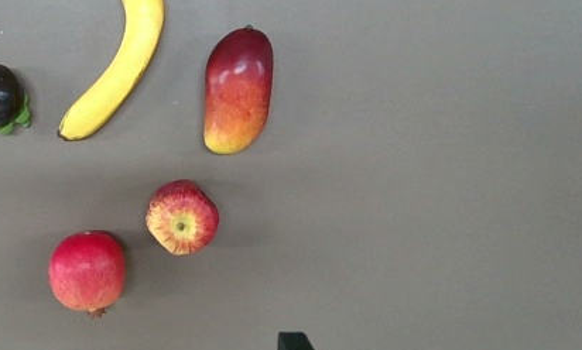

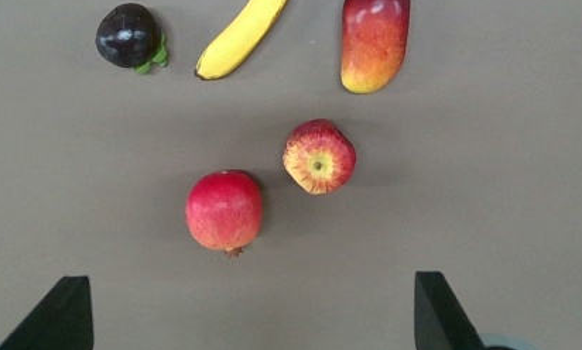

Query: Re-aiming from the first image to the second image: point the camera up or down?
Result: Down.
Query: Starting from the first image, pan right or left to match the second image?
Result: Left.
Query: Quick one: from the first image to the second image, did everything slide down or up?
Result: Up.
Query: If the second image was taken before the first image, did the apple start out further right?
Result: Yes.
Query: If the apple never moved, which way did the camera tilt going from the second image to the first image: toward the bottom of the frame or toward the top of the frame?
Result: Toward the top of the frame.
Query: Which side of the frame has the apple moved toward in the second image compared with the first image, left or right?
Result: Right.
